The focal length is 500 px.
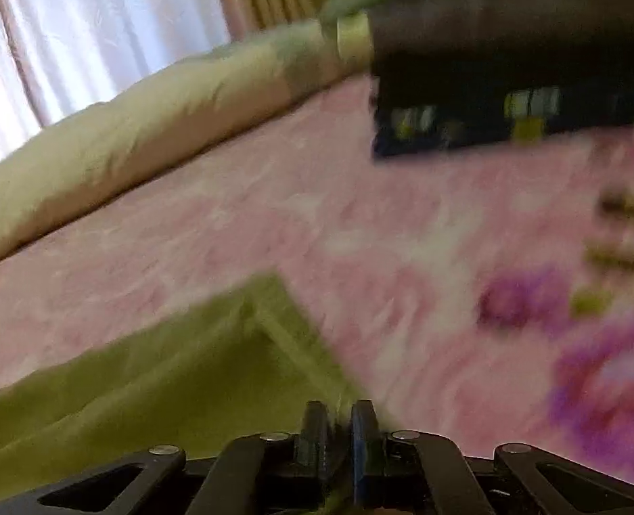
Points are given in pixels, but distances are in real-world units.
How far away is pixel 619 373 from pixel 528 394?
0.133ft

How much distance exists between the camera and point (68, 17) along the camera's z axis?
155.6 centimetres

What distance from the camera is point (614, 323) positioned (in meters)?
0.203

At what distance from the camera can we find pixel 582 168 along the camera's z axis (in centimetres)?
33.7

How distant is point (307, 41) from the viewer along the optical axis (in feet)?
2.596

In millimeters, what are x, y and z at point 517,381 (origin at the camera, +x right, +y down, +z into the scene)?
(85, 52, 200)

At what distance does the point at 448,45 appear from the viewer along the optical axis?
417 mm

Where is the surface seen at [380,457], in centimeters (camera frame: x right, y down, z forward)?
(1.2, 4.0, 9.5)

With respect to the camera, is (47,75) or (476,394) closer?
(476,394)

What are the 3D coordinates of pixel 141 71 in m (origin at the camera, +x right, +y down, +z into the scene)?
(-0.656, -0.700, 1.732)

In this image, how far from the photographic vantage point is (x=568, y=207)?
302mm

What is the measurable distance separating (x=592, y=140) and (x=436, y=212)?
0.156m

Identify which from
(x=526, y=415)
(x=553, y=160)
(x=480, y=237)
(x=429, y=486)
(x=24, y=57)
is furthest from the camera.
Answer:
(x=24, y=57)

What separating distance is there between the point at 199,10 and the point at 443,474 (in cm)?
197.9

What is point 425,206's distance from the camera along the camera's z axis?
1.243 feet

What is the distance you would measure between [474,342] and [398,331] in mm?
45

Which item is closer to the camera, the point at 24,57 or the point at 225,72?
the point at 225,72

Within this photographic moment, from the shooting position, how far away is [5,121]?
157.7cm

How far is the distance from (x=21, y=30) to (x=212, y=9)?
735mm

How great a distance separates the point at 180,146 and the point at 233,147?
81 mm

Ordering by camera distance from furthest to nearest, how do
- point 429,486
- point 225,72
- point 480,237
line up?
point 225,72 → point 480,237 → point 429,486

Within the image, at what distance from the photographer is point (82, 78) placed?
165.2 centimetres

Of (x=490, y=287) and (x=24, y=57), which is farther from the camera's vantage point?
(x=24, y=57)
